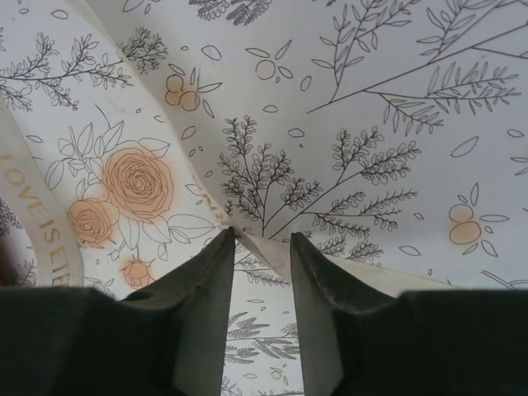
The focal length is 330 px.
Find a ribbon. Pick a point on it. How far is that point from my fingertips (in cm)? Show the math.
Where the fingertips would meet: pixel (261, 238), depth ≈ 14.9 cm
Ribbon: pixel (37, 198), depth ≈ 17.9 cm
Forward = object depth − fingertip depth = 17.9 − 14.9 = 3.0 cm
Right of the fingertips ≈ -12.5 cm
Down from the fingertips ≈ -1.8 cm
Distance = √(forward² + right² + down²) = √(3.0² + (-12.5)² + (-1.8)²) = 13.0 cm
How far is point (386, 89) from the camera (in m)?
0.129
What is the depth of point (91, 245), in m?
0.184
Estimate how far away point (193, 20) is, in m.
0.133
